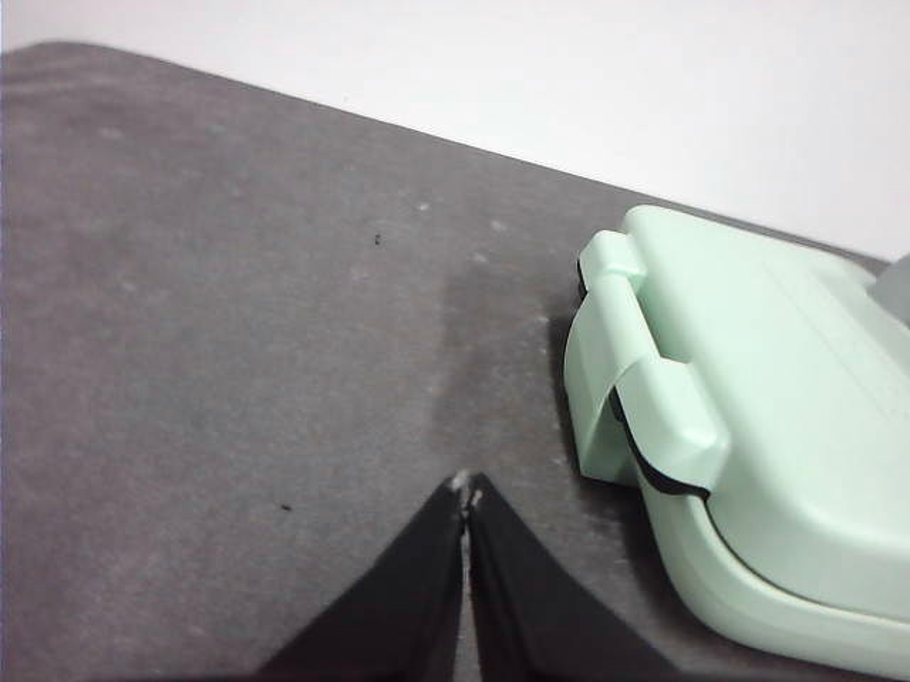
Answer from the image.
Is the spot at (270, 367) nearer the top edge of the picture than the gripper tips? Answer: Yes.
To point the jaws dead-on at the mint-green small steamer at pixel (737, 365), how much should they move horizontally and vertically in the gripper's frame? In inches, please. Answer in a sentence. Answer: Shift 4.1 inches right and 1.0 inches down.
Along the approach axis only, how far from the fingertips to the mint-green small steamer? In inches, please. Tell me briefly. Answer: Close to 5.0 inches.
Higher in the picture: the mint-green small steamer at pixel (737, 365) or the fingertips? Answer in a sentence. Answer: In the picture, the mint-green small steamer at pixel (737, 365) appears higher than the fingertips.
